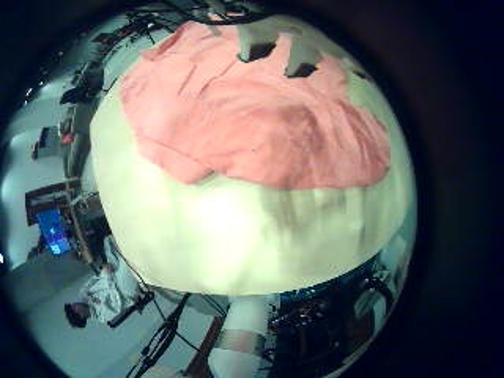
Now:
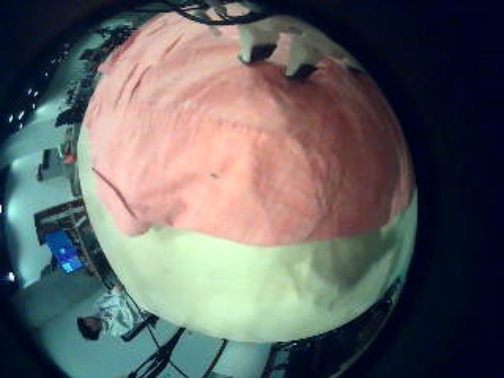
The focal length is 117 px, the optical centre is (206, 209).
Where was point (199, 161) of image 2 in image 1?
[246, 143]
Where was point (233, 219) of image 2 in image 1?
[261, 171]
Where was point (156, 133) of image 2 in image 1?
[222, 123]
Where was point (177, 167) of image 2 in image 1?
[234, 144]
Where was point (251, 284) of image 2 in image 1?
[263, 218]
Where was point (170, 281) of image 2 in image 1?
[198, 229]
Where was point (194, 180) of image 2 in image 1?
[243, 151]
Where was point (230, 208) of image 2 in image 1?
[260, 166]
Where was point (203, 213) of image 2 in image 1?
[246, 167]
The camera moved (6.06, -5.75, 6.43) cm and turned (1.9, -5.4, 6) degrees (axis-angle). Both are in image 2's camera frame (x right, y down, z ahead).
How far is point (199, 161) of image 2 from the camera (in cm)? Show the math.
Match in image 1: (246, 143)
Lens distortion: too large to triangulate
Depth by eye ≈ 6.8 cm
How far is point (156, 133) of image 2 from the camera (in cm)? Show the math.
Match in image 1: (222, 123)
Lens distortion: too large to triangulate
Depth by eye ≈ 7.5 cm
